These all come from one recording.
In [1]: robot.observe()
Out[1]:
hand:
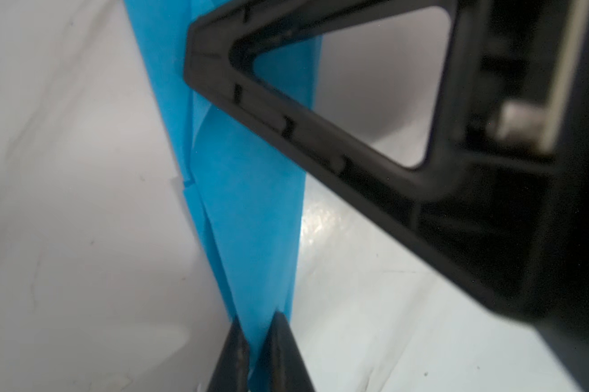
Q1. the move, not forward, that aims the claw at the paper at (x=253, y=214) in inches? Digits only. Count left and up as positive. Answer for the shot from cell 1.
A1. (0.0, 1.2)

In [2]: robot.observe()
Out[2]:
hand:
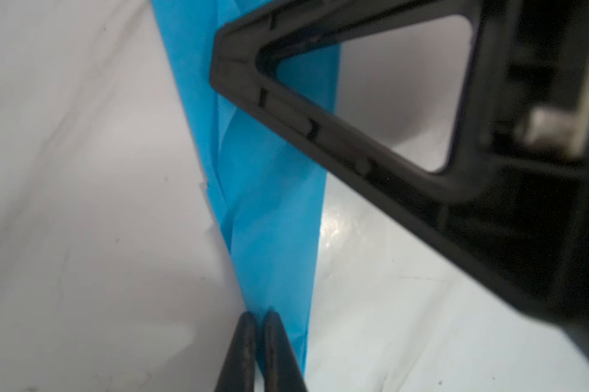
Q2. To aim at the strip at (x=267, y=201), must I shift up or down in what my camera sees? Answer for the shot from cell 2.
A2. up

